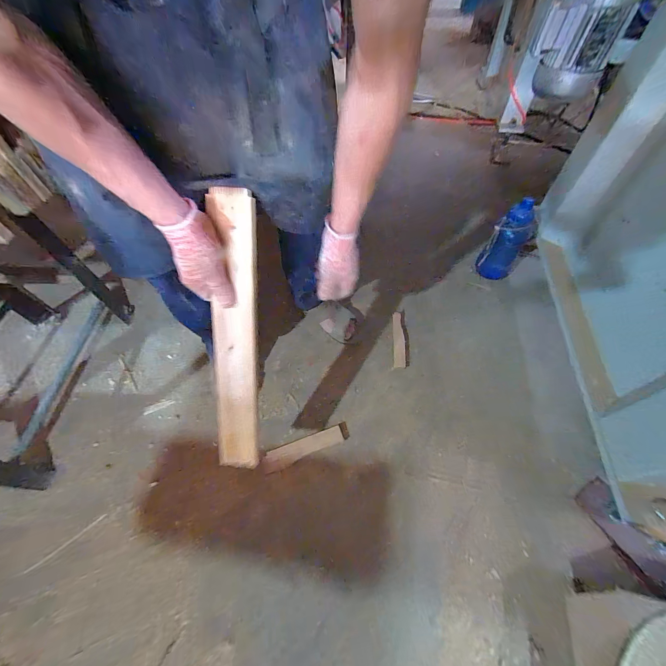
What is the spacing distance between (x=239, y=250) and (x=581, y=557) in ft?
2.811

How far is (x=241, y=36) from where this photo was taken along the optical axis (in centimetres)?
36.5

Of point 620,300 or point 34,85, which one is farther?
point 620,300

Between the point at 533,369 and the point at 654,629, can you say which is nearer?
the point at 654,629

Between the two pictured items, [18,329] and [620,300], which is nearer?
[620,300]

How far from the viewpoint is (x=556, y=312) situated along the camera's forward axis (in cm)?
80.5

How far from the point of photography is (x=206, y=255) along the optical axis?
0.412 m

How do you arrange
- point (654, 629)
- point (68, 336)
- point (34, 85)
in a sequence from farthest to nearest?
point (68, 336) → point (654, 629) → point (34, 85)

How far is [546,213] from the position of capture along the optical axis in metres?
0.885

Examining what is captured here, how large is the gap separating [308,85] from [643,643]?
100.8 centimetres

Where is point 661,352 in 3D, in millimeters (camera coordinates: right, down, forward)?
(597, 36, 537)

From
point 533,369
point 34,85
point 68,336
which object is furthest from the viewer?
point 68,336

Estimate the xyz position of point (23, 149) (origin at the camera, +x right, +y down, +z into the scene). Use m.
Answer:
(-0.500, -0.297, 0.477)

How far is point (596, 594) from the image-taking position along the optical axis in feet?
1.746

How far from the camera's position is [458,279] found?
1.026 m

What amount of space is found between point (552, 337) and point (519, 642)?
0.653 metres

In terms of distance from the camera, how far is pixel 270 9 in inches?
14.24

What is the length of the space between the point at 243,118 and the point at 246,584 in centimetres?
80.8

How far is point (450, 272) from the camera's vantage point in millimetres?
1040

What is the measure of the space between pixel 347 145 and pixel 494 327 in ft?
2.431

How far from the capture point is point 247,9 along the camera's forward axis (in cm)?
35.2

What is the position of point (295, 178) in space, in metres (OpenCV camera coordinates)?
(-0.061, -0.248, 0.475)

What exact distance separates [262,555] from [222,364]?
1.342 feet
